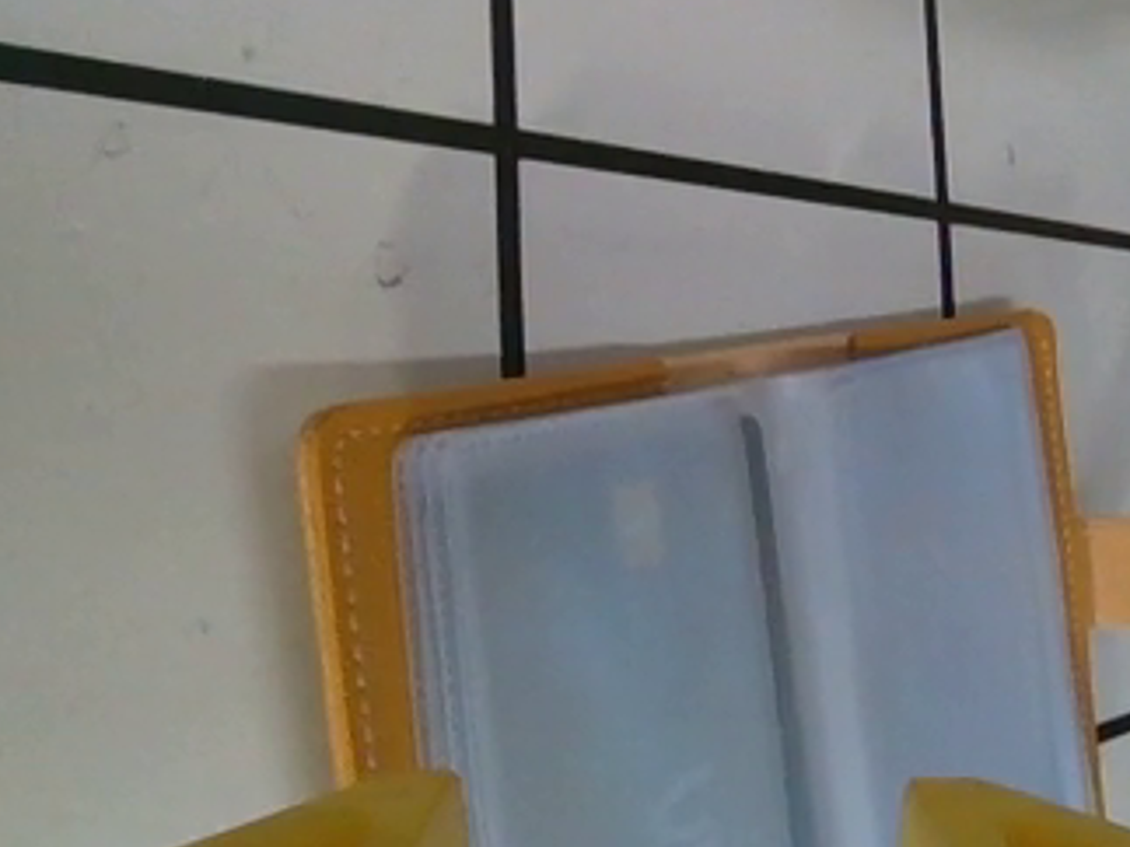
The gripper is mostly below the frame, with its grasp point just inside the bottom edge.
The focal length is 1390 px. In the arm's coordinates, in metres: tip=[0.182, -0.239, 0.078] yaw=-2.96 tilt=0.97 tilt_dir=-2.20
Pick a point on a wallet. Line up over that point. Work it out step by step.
Wallet: at (701, 600)
Spot straight below the gripper: (179, 737)
Error right in the picture ≈ 0.066 m
Error up in the picture ≈ 0.012 m
Picture right, in the arm's axes = (cos(yaw), sin(yaw)) = (cos(-2.96), sin(-2.96)) = (-0.984, -0.181)
Picture up, in the arm's axes = (-sin(yaw), cos(yaw)) = (0.181, -0.984)
Move = error right × picture right + error up × picture up = 0.066 × (-0.984, -0.181) + 0.012 × (0.181, -0.984) = (-0.063, -0.024) m
Goal = tip + move = (0.182, -0.239) + (-0.063, -0.024) = (0.119, -0.263) m
Length of the move = √((-0.063)² + (-0.024)²) = 0.067 m
Lined up before the move (within 0.02 m)? 0.067 ≥ 0.02, so no
